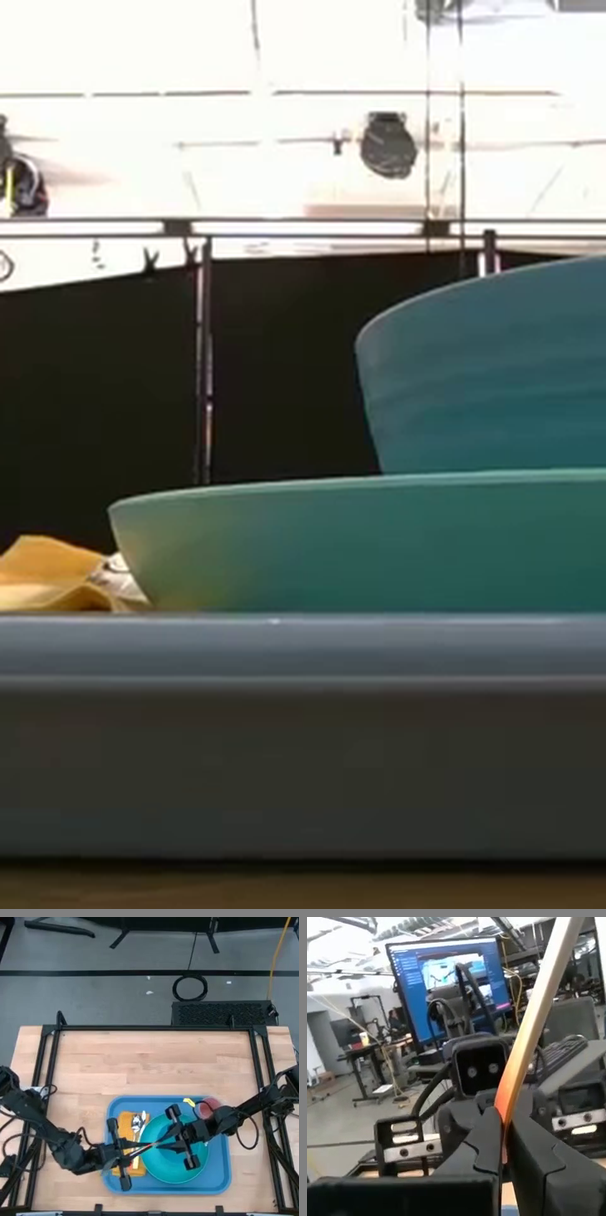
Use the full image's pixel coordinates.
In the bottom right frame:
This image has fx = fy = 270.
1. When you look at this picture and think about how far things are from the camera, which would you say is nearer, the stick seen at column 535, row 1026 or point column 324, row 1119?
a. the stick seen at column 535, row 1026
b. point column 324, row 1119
a. the stick seen at column 535, row 1026
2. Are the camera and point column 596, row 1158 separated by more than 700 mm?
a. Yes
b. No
b. No
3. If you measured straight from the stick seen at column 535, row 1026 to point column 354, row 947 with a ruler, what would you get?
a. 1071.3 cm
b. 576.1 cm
b. 576.1 cm
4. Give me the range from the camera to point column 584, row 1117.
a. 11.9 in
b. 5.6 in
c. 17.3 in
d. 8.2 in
d. 8.2 in
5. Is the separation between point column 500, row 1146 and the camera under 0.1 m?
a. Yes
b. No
a. Yes
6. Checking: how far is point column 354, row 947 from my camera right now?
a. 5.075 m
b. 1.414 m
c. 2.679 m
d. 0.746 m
a. 5.075 m
